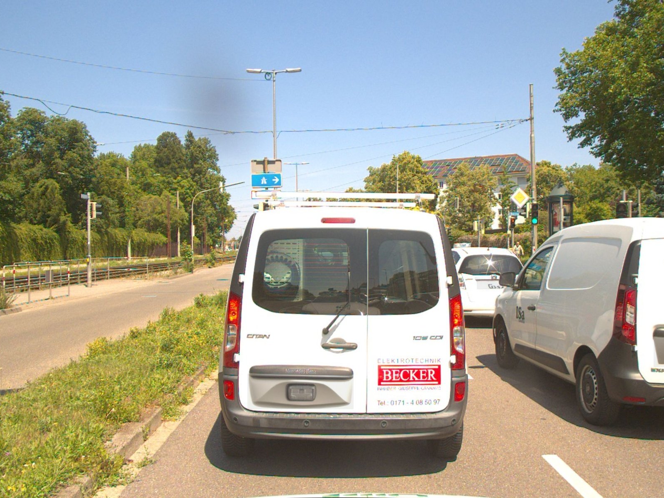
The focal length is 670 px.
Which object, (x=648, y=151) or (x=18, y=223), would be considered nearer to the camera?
(x=648, y=151)

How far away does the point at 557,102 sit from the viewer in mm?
40698

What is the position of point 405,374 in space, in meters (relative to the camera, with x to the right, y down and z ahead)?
(0.48, 0.78, 4.39)

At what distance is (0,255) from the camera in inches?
1792

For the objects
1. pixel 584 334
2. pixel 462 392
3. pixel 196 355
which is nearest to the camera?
pixel 462 392

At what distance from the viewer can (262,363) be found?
4.42 m

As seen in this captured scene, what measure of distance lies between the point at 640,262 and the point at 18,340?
9995 mm

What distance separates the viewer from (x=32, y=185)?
64.4 m

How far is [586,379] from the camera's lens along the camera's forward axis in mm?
6172

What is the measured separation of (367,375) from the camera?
14.2 feet

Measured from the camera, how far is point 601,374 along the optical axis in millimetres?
5890

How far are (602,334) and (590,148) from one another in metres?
44.0

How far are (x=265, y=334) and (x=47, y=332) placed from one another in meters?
9.41

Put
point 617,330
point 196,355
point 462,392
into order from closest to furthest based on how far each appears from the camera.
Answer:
point 462,392
point 617,330
point 196,355

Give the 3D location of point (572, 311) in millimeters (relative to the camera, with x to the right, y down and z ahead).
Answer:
(2337, 575, 6494)

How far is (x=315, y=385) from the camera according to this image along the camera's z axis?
168 inches

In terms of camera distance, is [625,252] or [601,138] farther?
[601,138]

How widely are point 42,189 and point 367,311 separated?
57701 mm

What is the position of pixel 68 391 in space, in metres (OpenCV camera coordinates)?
(-2.43, 1.25, 6.22)

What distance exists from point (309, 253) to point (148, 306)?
539 inches

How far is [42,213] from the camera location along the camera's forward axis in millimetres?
54937

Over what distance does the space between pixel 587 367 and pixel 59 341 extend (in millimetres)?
8448
